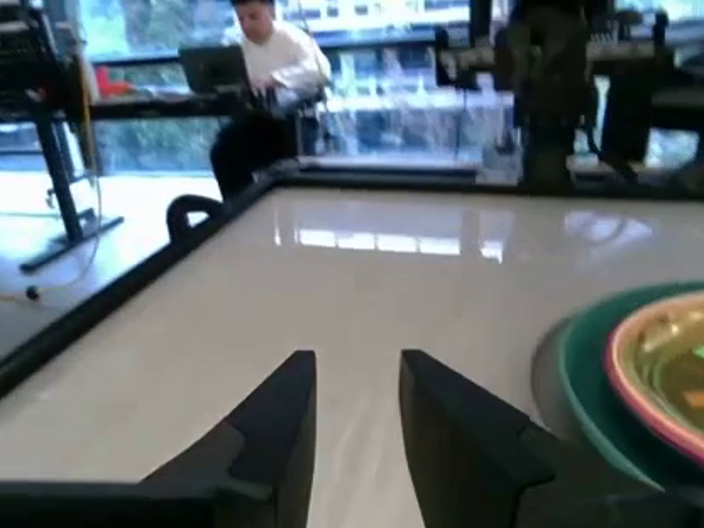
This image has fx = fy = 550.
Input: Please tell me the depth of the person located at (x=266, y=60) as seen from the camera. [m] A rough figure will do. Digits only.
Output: 2.5
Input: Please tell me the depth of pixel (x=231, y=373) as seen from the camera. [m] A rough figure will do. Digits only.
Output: 0.4
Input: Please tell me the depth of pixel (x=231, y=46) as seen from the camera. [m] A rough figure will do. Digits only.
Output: 2.2
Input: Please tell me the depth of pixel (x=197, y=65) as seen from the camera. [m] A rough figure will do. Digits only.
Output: 2.3
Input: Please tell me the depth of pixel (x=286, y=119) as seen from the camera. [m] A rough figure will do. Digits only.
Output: 2.3
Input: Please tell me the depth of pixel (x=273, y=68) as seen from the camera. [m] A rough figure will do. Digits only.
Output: 2.5
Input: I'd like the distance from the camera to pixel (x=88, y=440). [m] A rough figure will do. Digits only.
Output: 0.3
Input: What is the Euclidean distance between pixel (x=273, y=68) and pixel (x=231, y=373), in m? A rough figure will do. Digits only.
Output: 2.3
